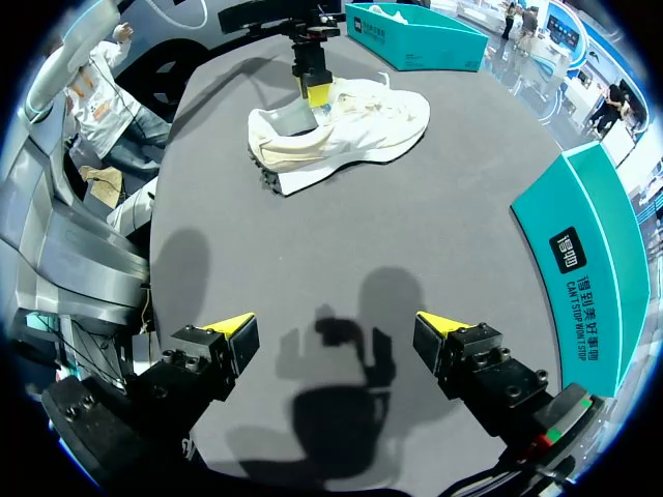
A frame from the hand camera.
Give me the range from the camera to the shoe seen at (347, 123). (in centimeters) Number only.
24.1

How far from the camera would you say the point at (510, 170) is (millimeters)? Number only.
292

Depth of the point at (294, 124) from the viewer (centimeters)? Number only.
27.7

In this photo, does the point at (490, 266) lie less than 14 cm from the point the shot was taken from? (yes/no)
no

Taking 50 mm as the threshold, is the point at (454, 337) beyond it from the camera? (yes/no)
yes

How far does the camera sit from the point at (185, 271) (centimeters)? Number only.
27.9

